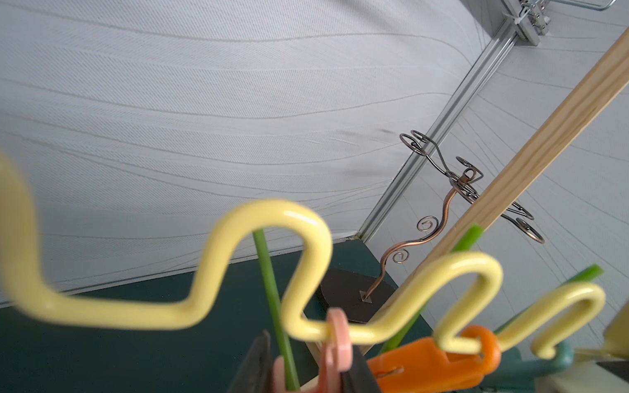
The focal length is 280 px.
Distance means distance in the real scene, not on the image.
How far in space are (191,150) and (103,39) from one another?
142mm

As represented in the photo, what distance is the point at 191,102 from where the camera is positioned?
31.9 cm

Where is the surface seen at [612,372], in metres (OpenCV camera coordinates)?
(0.116, 0.064, 0.111)

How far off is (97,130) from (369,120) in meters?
0.404

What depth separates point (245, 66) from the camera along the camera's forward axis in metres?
0.327

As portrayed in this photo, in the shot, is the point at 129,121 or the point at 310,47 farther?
the point at 310,47

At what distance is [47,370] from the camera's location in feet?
0.995

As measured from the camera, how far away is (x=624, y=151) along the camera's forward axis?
1.496 ft

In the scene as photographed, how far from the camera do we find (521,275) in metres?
0.562

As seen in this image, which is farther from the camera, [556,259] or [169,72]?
[556,259]

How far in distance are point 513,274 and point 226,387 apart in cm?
56.7

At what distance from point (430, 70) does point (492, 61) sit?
149mm

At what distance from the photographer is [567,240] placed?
510 mm

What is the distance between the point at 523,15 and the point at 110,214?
0.664 m

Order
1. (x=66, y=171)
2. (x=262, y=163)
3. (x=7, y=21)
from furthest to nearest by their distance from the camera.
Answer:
1. (x=262, y=163)
2. (x=66, y=171)
3. (x=7, y=21)

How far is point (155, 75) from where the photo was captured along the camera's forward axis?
282mm

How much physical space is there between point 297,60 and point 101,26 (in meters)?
0.205

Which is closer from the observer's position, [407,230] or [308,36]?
[308,36]

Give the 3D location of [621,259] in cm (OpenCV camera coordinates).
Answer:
(49.9, 9.7, 46.4)

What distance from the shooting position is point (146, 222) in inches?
15.38

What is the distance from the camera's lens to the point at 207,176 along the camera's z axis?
40.1 cm

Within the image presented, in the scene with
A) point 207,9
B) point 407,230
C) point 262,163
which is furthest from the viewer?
point 407,230

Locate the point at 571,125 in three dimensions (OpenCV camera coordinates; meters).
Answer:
(0.217, -0.056, 0.240)
